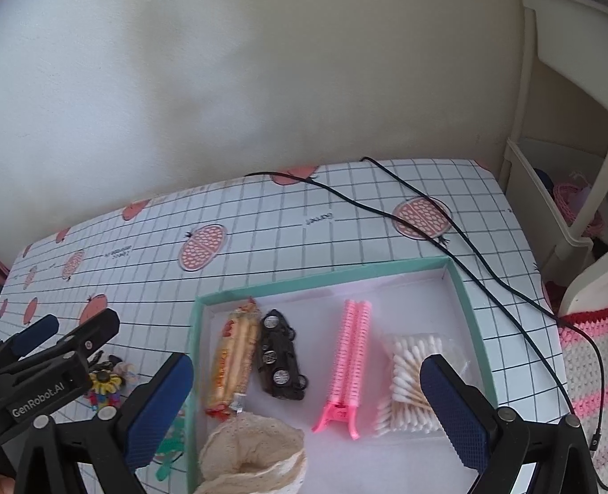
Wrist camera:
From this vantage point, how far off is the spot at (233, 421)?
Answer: 169 mm
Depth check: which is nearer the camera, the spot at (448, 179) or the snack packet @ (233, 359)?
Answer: the snack packet @ (233, 359)
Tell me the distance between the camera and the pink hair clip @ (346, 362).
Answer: 180 mm
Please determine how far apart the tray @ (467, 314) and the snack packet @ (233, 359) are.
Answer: 183 mm
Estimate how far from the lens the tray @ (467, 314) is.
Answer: 181 mm
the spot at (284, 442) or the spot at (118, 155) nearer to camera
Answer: the spot at (284, 442)
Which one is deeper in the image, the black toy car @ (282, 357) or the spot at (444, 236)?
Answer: the spot at (444, 236)
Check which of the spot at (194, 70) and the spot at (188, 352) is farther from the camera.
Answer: the spot at (194, 70)
